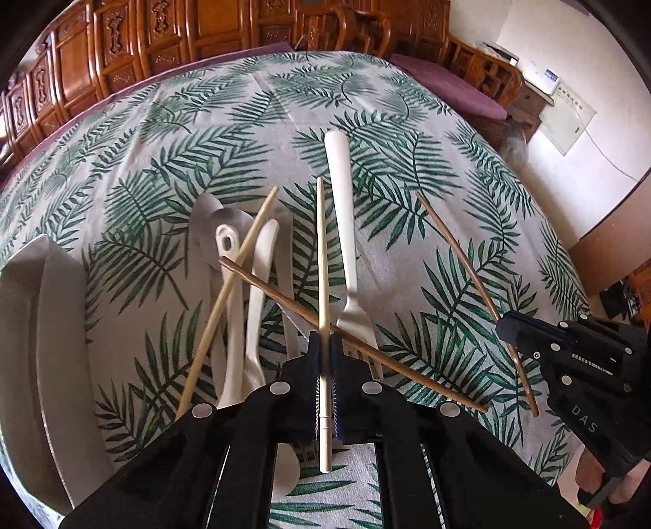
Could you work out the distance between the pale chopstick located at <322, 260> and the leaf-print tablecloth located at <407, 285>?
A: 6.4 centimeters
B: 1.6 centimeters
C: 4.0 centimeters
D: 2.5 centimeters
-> A
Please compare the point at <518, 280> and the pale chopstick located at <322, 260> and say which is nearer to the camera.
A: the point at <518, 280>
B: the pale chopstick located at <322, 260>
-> B
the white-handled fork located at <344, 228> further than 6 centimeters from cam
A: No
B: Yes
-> B
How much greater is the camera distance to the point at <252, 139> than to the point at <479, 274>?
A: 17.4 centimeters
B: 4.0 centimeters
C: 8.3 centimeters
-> B
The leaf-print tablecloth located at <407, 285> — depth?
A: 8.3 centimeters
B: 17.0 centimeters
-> B
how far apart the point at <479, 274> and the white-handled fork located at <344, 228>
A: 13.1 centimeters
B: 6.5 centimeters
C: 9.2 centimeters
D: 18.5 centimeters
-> A
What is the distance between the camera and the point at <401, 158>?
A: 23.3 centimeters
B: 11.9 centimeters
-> A
